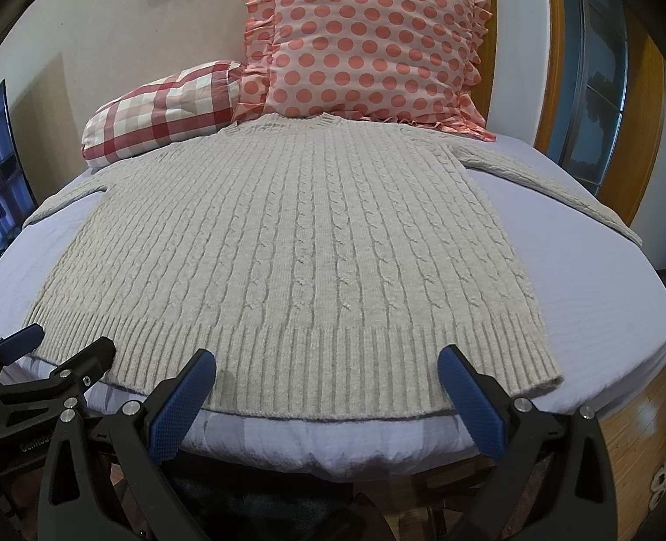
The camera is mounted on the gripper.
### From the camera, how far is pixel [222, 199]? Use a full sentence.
Measured from the camera, pixel [222, 199] is 233 millimeters away.

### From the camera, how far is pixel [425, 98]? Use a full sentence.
Measured from the camera, pixel [425, 98] is 437 millimeters away.

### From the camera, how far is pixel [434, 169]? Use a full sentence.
Measured from the camera, pixel [434, 169] is 277 millimeters away.

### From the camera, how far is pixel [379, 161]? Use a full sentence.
Measured from the camera, pixel [379, 161] is 294 millimeters away.

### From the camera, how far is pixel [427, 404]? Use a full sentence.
Measured from the camera, pixel [427, 404] is 106 millimeters away.

